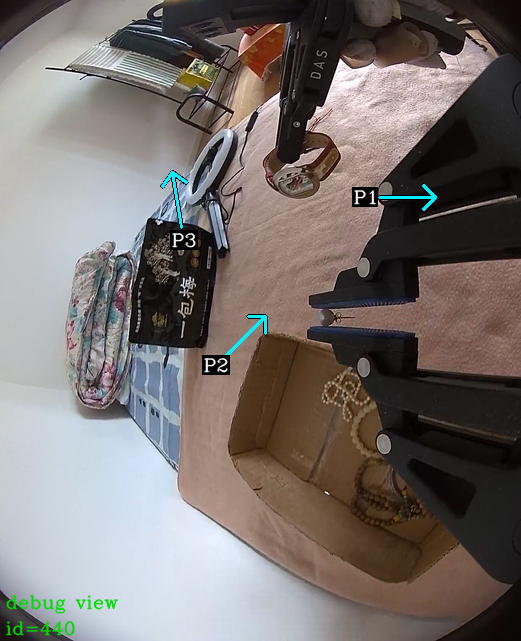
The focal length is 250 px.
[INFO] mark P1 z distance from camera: 5 centimeters
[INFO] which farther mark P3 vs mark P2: Mark P3
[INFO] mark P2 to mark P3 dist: 189 centimeters
